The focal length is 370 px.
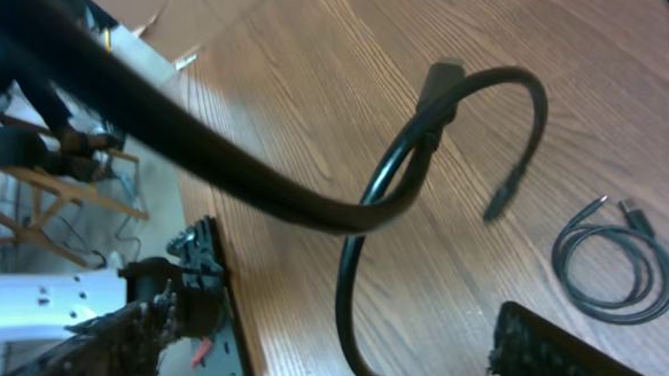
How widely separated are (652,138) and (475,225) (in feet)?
0.638

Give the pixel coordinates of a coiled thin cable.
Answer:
(613, 264)

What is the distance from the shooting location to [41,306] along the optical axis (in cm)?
33.0

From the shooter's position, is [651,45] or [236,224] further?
[236,224]

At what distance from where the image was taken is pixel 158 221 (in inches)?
76.85

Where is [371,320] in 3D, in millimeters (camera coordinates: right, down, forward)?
(43, 153, 433)

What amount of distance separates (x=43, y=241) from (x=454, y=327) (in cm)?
231.9

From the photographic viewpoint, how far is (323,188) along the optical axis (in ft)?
1.742

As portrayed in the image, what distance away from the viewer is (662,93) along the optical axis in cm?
38.5

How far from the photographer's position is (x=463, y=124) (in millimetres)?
471

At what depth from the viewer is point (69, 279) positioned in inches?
13.95

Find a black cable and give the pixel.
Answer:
(428, 124)

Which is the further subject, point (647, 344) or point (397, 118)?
point (397, 118)

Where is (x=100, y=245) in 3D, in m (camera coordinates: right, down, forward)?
(-1.325, 0.328, 2.094)

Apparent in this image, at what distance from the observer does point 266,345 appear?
0.481 metres

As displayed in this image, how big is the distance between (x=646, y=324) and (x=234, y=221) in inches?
19.86

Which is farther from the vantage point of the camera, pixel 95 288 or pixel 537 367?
pixel 95 288

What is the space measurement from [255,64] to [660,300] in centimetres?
66.5

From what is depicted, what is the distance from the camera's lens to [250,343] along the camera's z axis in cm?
49.2
